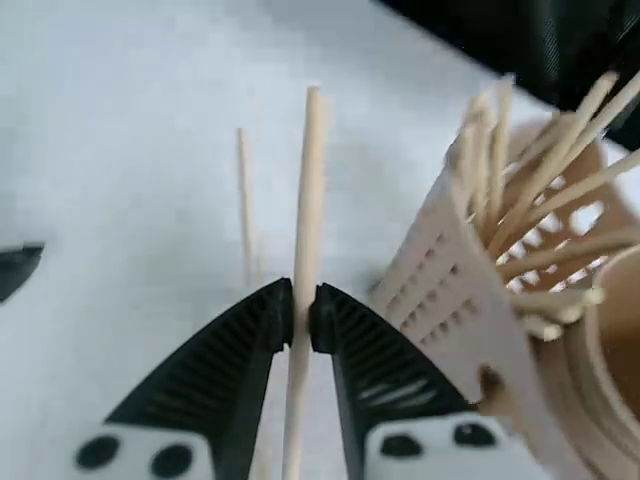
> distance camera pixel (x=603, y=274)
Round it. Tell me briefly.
Somewhere near 14 centimeters.
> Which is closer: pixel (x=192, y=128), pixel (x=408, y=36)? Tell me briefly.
Pixel (x=192, y=128), it seems.
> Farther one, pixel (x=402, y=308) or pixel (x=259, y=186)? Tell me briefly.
I'd go with pixel (x=259, y=186).
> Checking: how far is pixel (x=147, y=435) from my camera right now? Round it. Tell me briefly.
Maybe 8 centimeters.
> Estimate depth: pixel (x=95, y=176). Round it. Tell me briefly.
It's roughly 35 centimeters from the lens.
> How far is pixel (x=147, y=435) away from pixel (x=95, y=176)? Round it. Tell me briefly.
My estimate is 32 centimeters.
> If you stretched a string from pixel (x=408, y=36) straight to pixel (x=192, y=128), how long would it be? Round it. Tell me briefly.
Around 23 centimeters.
